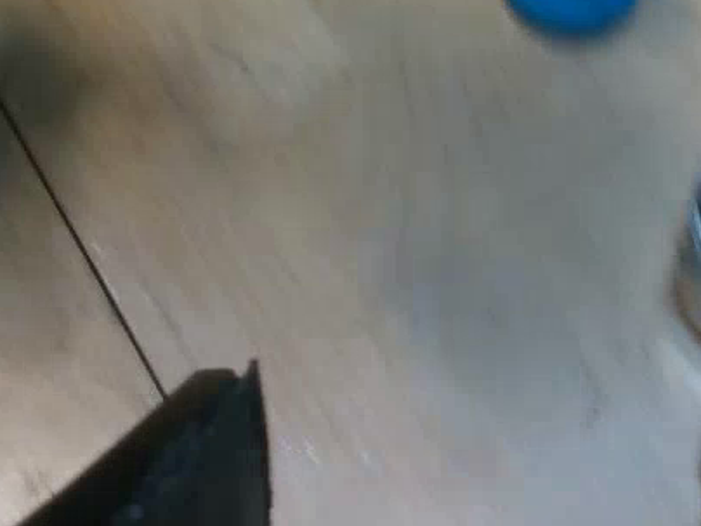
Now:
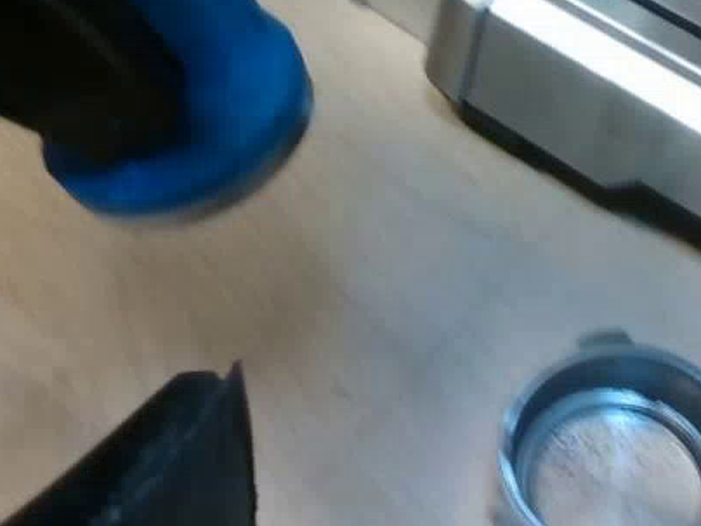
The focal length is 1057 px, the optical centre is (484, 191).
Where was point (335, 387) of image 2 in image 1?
[552, 131]
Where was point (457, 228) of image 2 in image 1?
[679, 12]
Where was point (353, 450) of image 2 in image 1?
[560, 183]
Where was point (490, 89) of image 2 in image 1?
out of view
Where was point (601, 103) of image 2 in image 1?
out of view
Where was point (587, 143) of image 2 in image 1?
out of view
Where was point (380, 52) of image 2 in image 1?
out of view
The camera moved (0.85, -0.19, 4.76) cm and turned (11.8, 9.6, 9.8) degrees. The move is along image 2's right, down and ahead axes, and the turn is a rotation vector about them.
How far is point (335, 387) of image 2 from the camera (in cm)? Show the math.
In image 1: (552, 131)
Lens distortion: small
Corrected for the turn = (552, 131) rotated by (-11.8, -9.6, -9.8) degrees = (382, 354)
Parallax in x = 382 - 335 = 47 px
Pixels from centre = 382 - 484 = -102 px
Depth = (focal length · move right - pixels from centre · move ahead) / parallax = (1057 · 0.85 - (-102) · 4.76) / 47 = (898.45 - (-485.52)) / 47 = 1383.97 / 47 = 29.4 cm
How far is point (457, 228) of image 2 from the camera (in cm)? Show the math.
In image 1: (679, 12)
Lens distortion: small
Corrected for the turn = (679, 12) rotated by (-11.8, -9.6, -9.8) degrees = (485, 217)
Parallax in x = 485 - 457 = 28 px
Pixels from centre = 485 - 484 = 1 px
Depth = (focal length · move right - pixels from centre · move ahead) / parallax = (1057 · 0.85 - 1 · 4.76) / 28 = (898.45 - 4.76) / 28 = 893.69 / 28 = 31.9 cm
